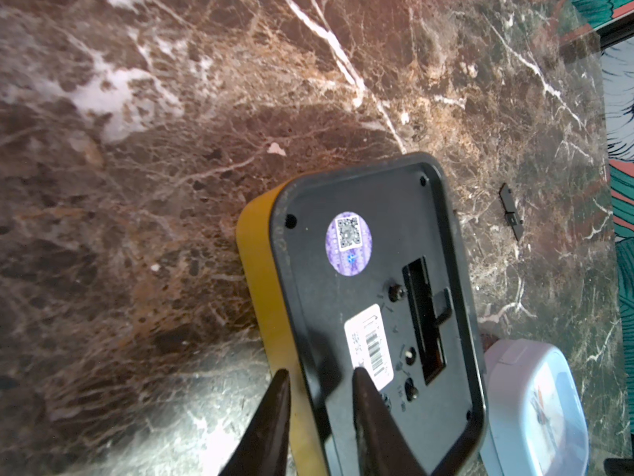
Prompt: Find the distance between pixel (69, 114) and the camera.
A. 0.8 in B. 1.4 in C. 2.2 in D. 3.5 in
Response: D. 3.5 in

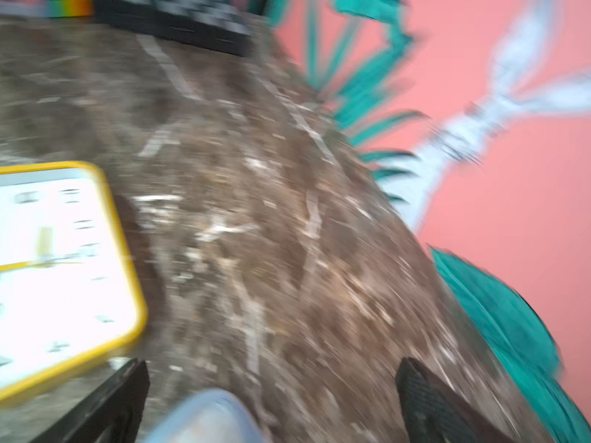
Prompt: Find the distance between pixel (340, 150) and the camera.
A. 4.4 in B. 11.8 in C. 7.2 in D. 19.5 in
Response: D. 19.5 in

